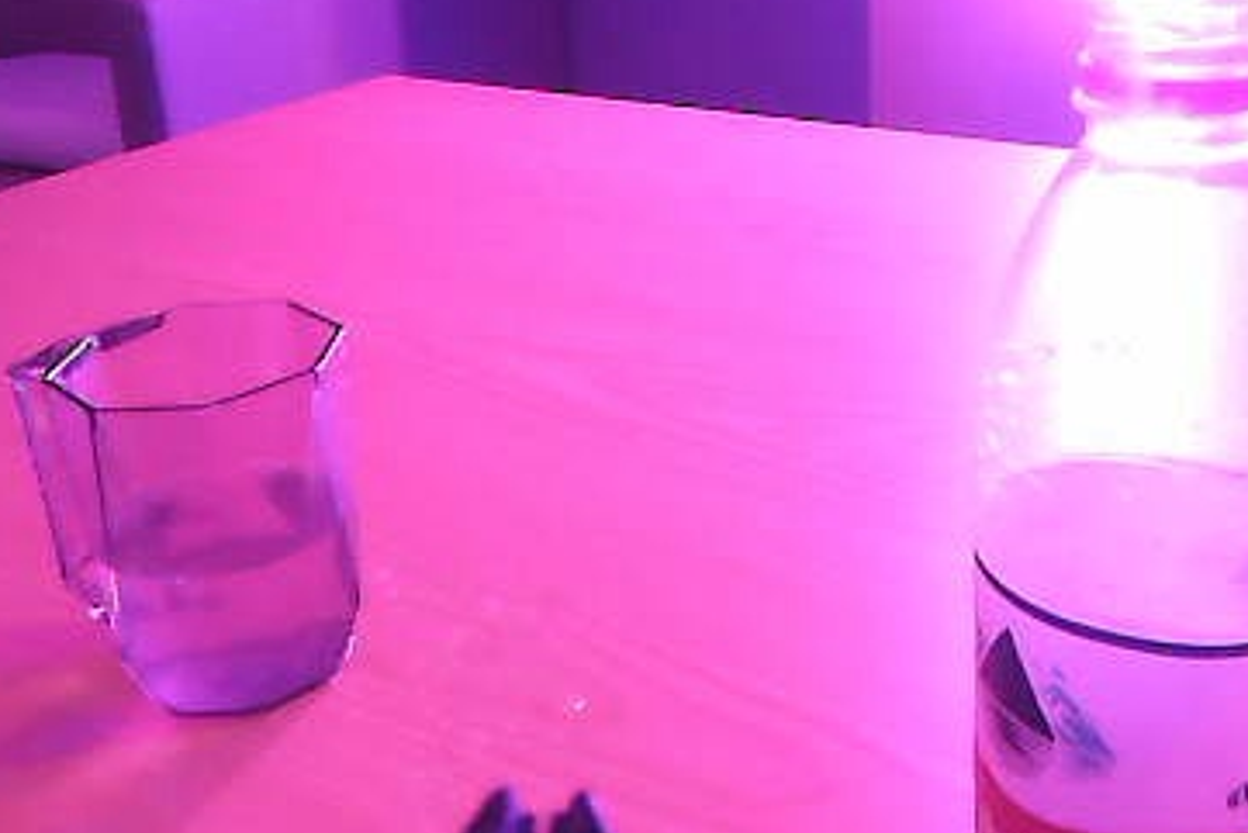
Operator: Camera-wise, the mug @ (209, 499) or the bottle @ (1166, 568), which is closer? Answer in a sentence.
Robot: Between the bottle @ (1166, 568) and the mug @ (209, 499), the nearer to the camera turns out to be the bottle.
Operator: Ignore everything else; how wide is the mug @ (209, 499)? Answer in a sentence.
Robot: To grasp the mug @ (209, 499), the gripper must open about 0.084 metres.
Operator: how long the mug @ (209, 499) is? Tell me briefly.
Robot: In real life, the mug @ (209, 499) is about 0.119 metres long.
